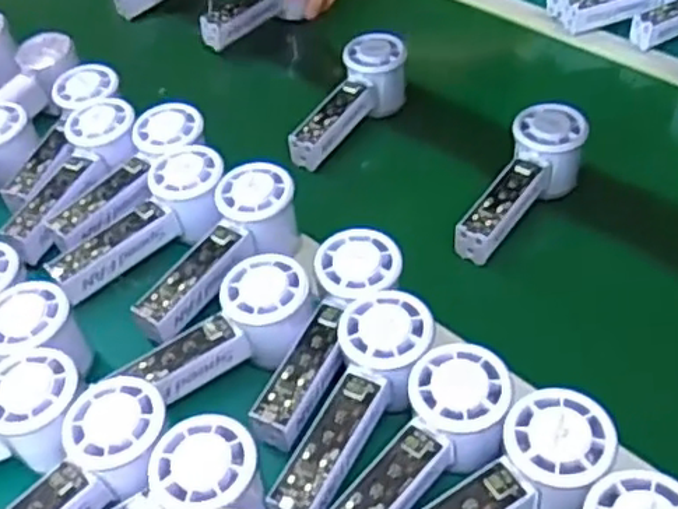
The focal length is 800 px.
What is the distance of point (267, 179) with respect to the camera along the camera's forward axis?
595mm

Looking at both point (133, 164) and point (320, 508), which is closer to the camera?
point (320, 508)

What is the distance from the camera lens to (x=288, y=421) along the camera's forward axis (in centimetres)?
47.7

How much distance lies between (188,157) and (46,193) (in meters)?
0.120

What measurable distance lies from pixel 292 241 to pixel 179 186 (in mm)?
95

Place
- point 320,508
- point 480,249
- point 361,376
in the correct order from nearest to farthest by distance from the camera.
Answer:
point 320,508 < point 361,376 < point 480,249

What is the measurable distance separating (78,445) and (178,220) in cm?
21.8

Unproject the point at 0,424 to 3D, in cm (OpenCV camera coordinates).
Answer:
(-19.3, 9.7, 45.5)

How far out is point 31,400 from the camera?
0.458 meters

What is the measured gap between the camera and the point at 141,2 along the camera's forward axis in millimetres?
925

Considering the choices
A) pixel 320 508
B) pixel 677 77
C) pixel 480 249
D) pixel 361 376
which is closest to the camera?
pixel 320 508

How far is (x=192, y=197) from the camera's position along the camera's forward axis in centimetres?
60.1

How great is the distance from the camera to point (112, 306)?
60.2 centimetres

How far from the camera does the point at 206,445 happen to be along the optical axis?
0.431 m

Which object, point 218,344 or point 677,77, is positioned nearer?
point 218,344

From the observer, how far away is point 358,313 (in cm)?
49.8

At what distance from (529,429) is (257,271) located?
0.199 meters

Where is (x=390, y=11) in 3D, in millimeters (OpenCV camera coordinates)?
(79, -369, 1219)

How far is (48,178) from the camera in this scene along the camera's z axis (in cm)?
64.5

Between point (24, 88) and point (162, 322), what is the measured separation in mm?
331

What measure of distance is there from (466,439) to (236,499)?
136mm

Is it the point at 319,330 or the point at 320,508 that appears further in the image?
the point at 319,330

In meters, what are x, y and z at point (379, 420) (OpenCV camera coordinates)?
(0.025, 0.102, 0.493)
